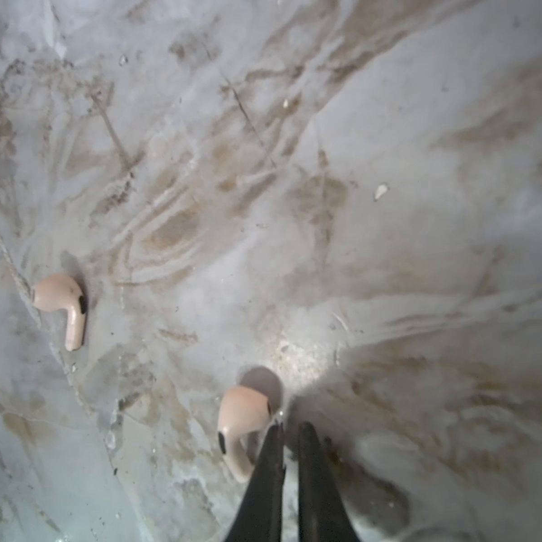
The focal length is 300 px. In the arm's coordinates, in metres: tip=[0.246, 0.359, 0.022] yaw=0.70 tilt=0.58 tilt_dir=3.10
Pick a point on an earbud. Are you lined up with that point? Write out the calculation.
Earbud: at (58, 292)
Going straight down, the gripper lands at: (294, 432)
Offset right in the image ≈ -0.101 m
Offset up in the image ≈ 0.039 m
Image right, in the arm's axes = (cos(yaw), sin(yaw)) = (cos(0.70), sin(0.70)) = (0.765, 0.644)
Image up, in the arm's axes = (-sin(yaw), cos(yaw)) = (-0.644, 0.765)
Move = offset right · image right + offset up · image up = -0.101 · (0.765, 0.644) + 0.039 · (-0.644, 0.765) = (-0.102, -0.035) m
Target = tip + move = (0.246, 0.359) + (-0.102, -0.035) = (0.144, 0.324) m
Length of the move = √((-0.102)² + (-0.035)²) = 0.108 m
Lined up (within 0.02 m)? 0.108 ≥ 0.02, so no
